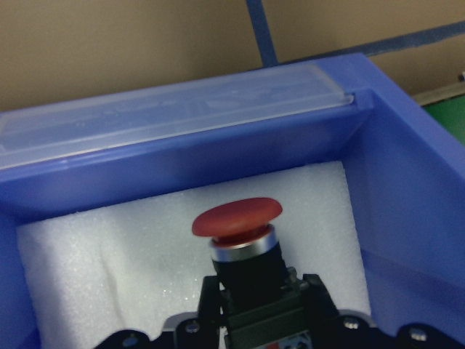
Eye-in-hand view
<question>Looking at this photo, what's the depth of the red button?</question>
<answer>137 millimeters</answer>
<question>From end to end, how long is the red button?</question>
<answer>37 millimeters</answer>
<question>What's the depth of the blue bin in this frame?</question>
<answer>131 millimeters</answer>
<question>how far apart the blue bin @ x=86, y=154 and the red button @ x=241, y=219</question>
<answer>66 millimeters</answer>
